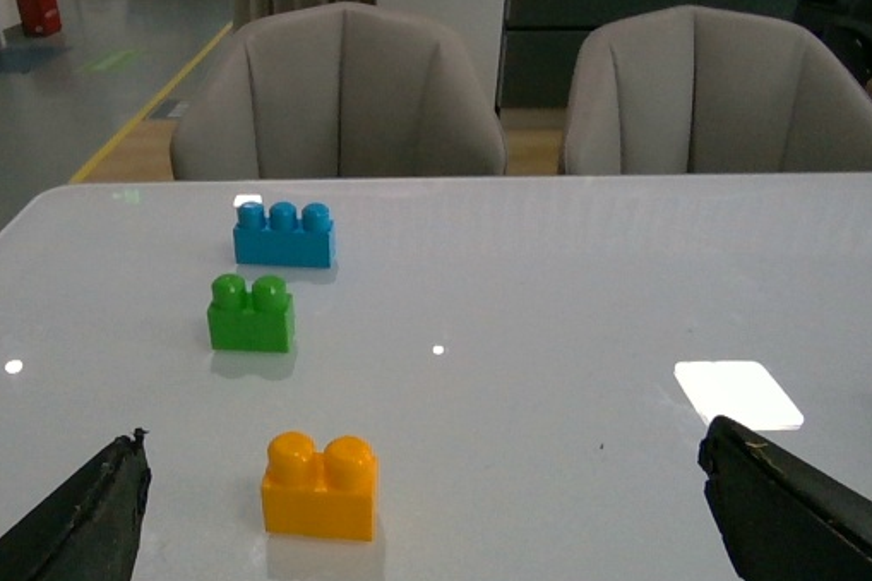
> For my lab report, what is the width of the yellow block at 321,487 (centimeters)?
6.3
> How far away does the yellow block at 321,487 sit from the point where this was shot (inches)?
14.8
